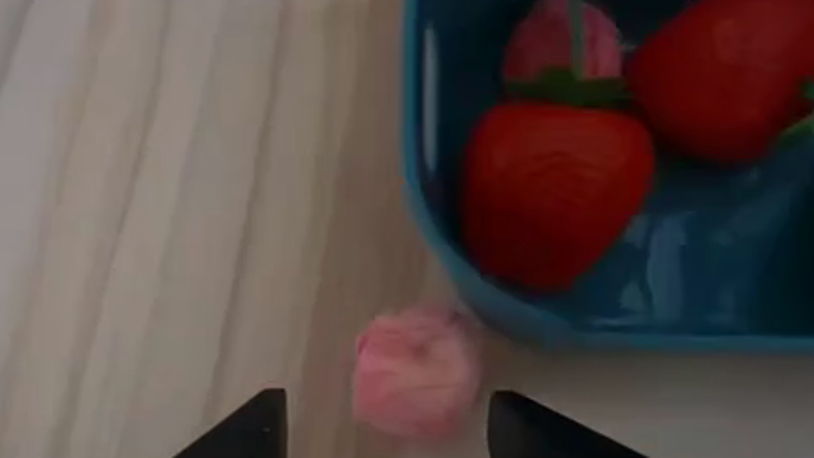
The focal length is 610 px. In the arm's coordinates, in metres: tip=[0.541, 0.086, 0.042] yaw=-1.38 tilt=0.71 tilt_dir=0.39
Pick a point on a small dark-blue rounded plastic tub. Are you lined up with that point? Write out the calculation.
Small dark-blue rounded plastic tub: pixel (709, 283)
Going straight down, the gripper lands at: (406, 454)
Error right in the picture ≈ 0.073 m
Error up in the picture ≈ 0.038 m
Picture right, in the arm's axes = (cos(yaw), sin(yaw)) = (cos(-1.38), sin(-1.38)) = (0.190, -0.982)
Picture up, in the arm's axes = (-sin(yaw), cos(yaw)) = (0.982, 0.190)
Move = error right × picture right + error up × picture up = 0.073 × (0.190, -0.982) + 0.038 × (0.982, 0.190) = (0.051, -0.064) m
Goal = tip + move = (0.541, 0.086) + (0.051, -0.064) = (0.592, 0.022) m
Distance to move = √(0.051² + (-0.064)²) = 0.082 m
Lined up (within 0.02 m)? 0.082 ≥ 0.02, so no
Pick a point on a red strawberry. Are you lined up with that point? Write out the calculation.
Red strawberry: pixel (720, 70)
Going straight down, the gripper lands at: (406, 454)
Error right in the picture ≈ 0.074 m
Error up in the picture ≈ 0.076 m
Picture right, in the arm's axes = (cos(yaw), sin(yaw)) = (cos(-1.38), sin(-1.38)) = (0.190, -0.982)
Picture up, in the arm's axes = (-sin(yaw), cos(yaw)) = (0.982, 0.190)
Move = error right × picture right + error up × picture up = 0.074 × (0.190, -0.982) + 0.076 × (0.982, 0.190) = (0.089, -0.058) m
Goal = tip + move = (0.541, 0.086) + (0.089, -0.058) = (0.630, 0.028) m
Distance to move = √(0.089² + (-0.058)²) = 0.106 m
Lined up (within 0.02 m)? 0.106 ≥ 0.02, so no
